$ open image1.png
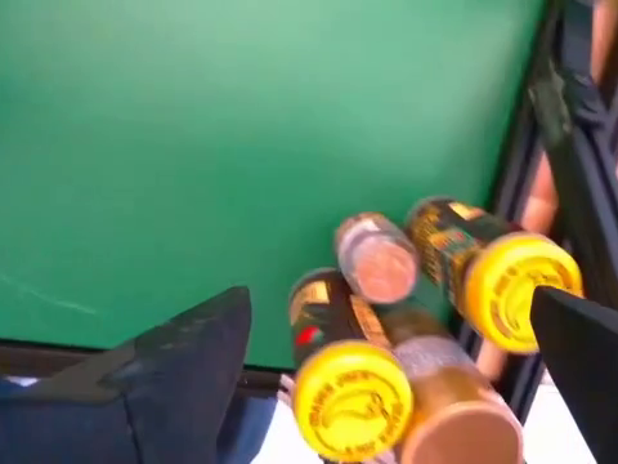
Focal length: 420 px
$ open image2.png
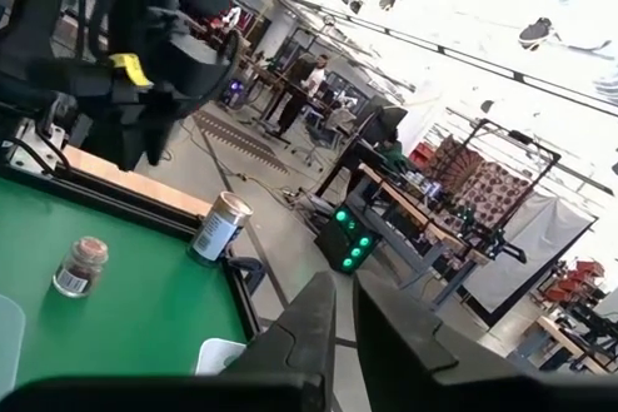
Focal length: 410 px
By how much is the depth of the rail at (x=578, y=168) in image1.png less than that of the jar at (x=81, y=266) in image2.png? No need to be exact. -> 225 mm
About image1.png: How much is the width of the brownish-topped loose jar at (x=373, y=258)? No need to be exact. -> 38 mm
